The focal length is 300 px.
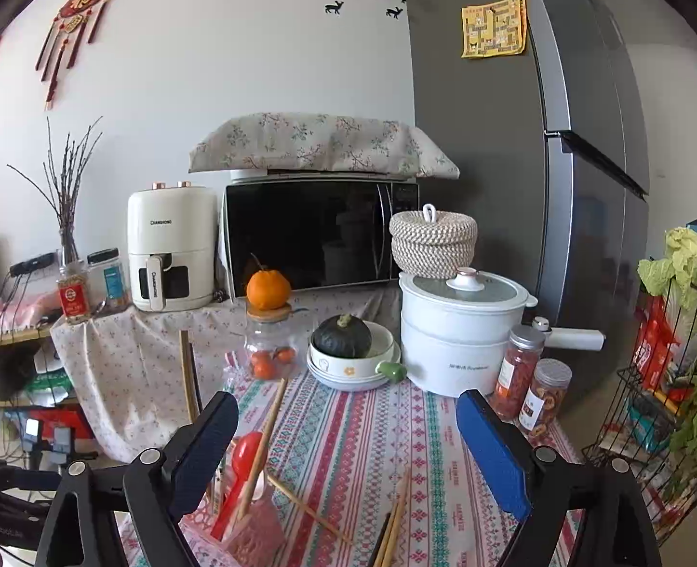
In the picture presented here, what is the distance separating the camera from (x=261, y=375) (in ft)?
1.695

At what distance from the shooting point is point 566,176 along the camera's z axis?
46.6cm

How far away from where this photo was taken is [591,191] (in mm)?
489

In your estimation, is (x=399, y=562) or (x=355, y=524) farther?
(x=355, y=524)

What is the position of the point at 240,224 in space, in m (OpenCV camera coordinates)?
(-0.218, -0.124, 0.572)

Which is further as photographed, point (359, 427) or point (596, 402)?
point (596, 402)

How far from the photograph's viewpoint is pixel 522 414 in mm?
356

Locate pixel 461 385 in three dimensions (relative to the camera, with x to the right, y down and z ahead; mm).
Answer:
(183, 162, 437)

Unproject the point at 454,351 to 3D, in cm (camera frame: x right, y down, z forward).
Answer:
(16.2, 10.1, 42.5)

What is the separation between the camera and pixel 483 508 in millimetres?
247

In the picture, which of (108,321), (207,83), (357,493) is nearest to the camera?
(357,493)

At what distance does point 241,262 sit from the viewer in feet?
1.947

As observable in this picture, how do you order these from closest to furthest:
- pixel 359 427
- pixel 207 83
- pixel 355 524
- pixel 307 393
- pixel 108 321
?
pixel 355 524 < pixel 359 427 < pixel 307 393 < pixel 108 321 < pixel 207 83

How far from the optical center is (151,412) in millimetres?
559

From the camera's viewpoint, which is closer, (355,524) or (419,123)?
(355,524)

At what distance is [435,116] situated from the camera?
0.837m

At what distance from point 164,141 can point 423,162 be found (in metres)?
0.754

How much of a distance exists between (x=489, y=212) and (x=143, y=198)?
84.1 cm

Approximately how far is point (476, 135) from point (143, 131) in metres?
0.979

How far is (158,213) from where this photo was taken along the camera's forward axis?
550 millimetres

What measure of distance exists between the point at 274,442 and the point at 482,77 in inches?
37.46

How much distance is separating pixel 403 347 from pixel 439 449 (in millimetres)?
206

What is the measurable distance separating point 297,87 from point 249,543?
109.0cm
